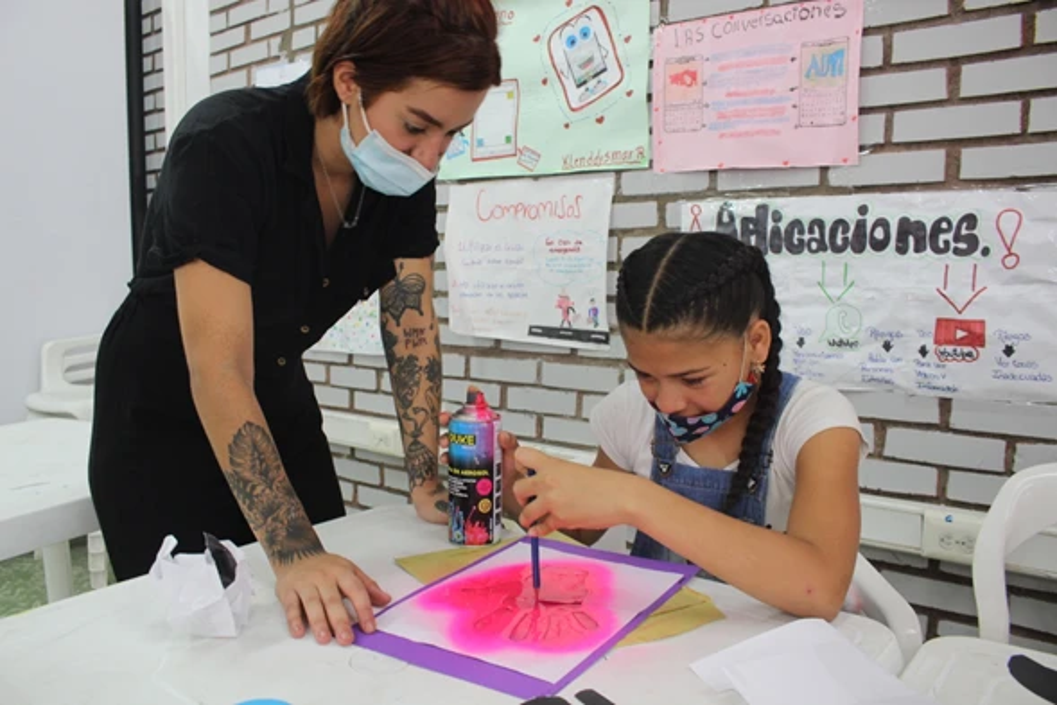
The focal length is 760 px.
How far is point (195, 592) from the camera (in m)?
0.935
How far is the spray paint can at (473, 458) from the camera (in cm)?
119.5
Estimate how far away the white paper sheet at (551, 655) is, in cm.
97.0
